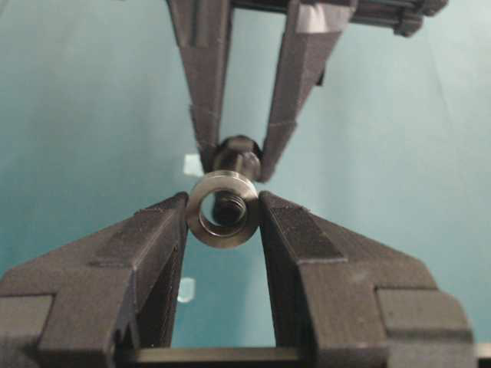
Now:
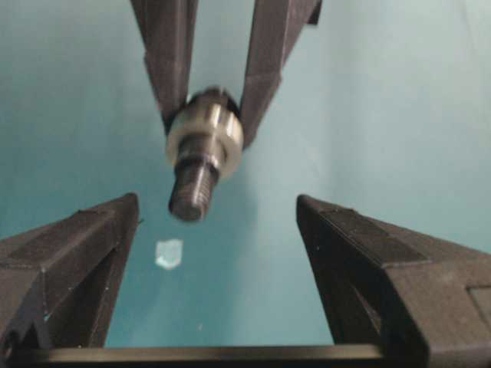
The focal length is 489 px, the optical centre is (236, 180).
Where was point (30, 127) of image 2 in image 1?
[71, 172]
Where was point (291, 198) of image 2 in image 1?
hidden
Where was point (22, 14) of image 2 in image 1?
[66, 79]
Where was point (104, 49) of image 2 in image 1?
[135, 109]
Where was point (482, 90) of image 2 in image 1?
[460, 151]
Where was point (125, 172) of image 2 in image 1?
hidden
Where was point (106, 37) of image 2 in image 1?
[137, 100]
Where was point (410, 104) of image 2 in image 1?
[399, 161]
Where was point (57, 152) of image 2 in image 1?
[95, 193]
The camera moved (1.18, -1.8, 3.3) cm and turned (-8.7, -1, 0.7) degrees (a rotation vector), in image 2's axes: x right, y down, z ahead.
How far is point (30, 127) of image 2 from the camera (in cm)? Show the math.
Same point in image 1: (71, 172)
Lens distortion: small
With the camera's turn undone = (71, 172) rotated by (8.7, 1, -0.7) degrees = (78, 99)
Disparity in x = 78 − 30 = 48 px
Pixels from centre = 78 − 236 = -158 px
Depth = (focal length × move right − pixels from centre × move ahead) / disparity = (489 × 1.18 − (-158) × 3.3) / 48 = (577.02 − (-521.4)) / 48 = 1098.42 / 48 = 22.9 cm
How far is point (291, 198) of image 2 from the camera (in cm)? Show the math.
Same point in image 1: hidden, so can't triangulate
Estimated depth ≈ 23.1 cm
